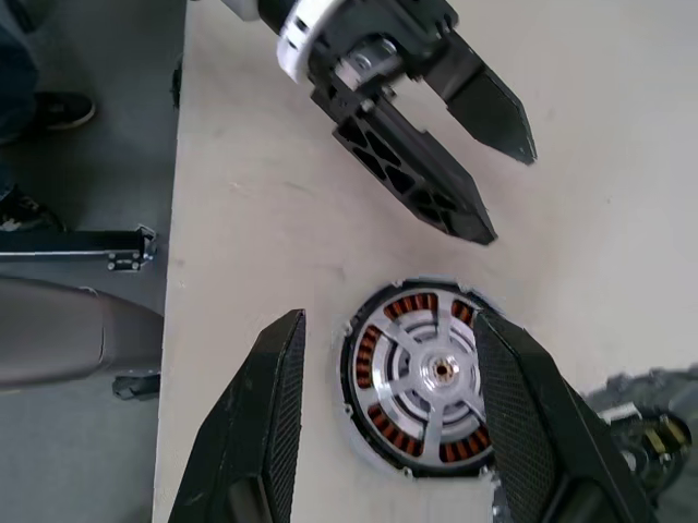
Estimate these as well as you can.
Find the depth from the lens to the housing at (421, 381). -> Looking through the camera, the housing at (421, 381) is about 7.9 inches away.
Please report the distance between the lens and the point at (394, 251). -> From where the picture was taken, the point at (394, 251) is about 9.2 inches away.
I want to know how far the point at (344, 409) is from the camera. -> The distance between the lens and the point at (344, 409) is 7.6 inches.
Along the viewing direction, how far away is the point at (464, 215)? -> The point at (464, 215) appears at a camera distance of 6.5 inches.
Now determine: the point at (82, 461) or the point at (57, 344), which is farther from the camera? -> In this photo, of the point at (82, 461) and the point at (57, 344), the more distant one is the point at (82, 461).
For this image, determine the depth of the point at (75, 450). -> The estimated depth of the point at (75, 450) from the camera is 30.9 inches.
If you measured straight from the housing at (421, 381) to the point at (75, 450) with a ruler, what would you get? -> Straight-line distance, the housing at (421, 381) to the point at (75, 450): 33.1 inches.
